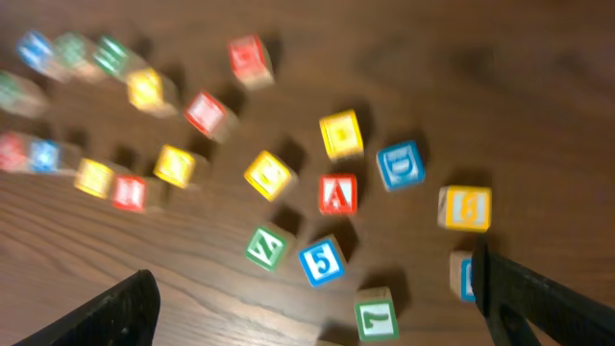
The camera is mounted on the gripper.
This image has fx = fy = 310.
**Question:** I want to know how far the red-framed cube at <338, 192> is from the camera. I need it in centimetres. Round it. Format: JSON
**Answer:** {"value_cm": 25}

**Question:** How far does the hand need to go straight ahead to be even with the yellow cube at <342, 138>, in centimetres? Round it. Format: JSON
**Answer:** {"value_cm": 17}

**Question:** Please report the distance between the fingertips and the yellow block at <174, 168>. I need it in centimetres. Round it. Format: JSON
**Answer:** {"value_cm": 22}

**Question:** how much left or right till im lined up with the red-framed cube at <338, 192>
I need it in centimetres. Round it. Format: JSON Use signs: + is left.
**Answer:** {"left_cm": -3}

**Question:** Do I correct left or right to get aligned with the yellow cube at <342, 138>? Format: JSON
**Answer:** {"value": "right"}

